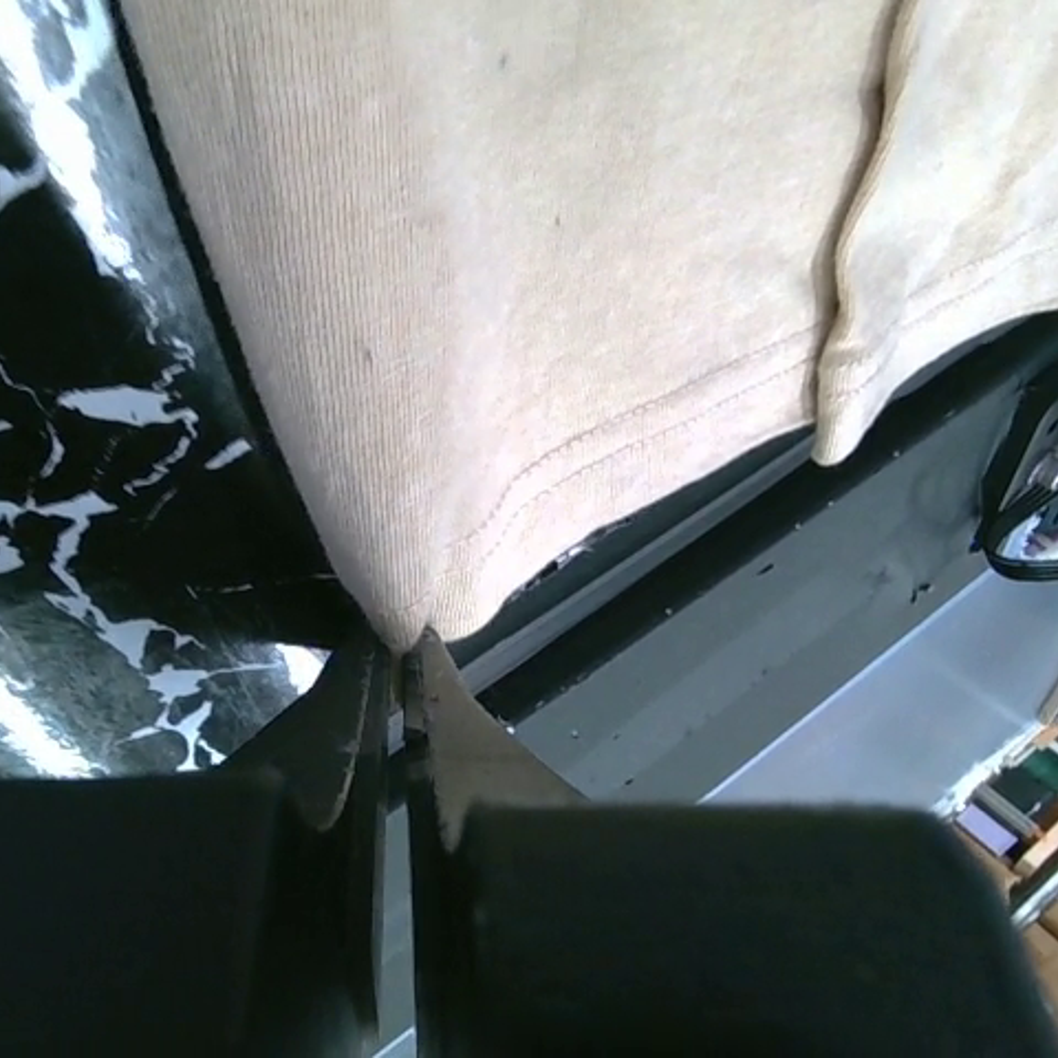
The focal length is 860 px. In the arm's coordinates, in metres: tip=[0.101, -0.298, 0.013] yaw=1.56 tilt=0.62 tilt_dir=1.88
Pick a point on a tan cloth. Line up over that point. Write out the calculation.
Tan cloth: at (534, 274)
Where the gripper would land: (380, 629)
Gap right in the picture ~ 0.024 m
Gap up in the picture ~ 0.061 m
Picture right, in the arm's axes = (cos(yaw), sin(yaw)) = (cos(1.56), sin(1.56)) = (0.011, 1.000)
Picture up, in the arm's axes = (-sin(yaw), cos(yaw)) = (-1.000, 0.011)
Move = gap right * picture right + gap up * picture up = 0.024 * (0.011, 1.000) + 0.061 * (-1.000, 0.011) = (-0.061, 0.025) m
New position = tip + move = (0.101, -0.298) + (-0.061, 0.025) = (0.040, -0.273) m
Length of the move = sqrt((-0.061)**2 + 0.025**2) = 0.066 m
Already lined up (within 0.02 m)? 0.066 >= 0.02, so no
